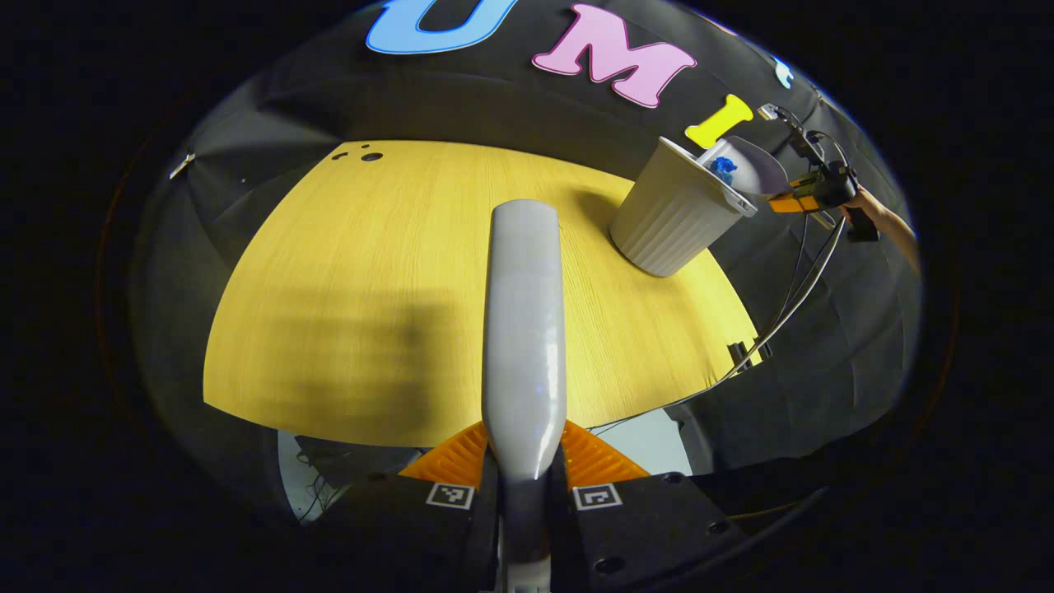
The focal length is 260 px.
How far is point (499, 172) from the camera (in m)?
0.51
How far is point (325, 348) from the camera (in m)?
0.23
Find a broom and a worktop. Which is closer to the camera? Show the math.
Broom: at (524, 329), depth ~ 11.2 cm
Worktop: at (371, 289), depth ~ 28.4 cm
Compare the depths: 11.2 < 28.4
Answer: broom
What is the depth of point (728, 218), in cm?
28.9
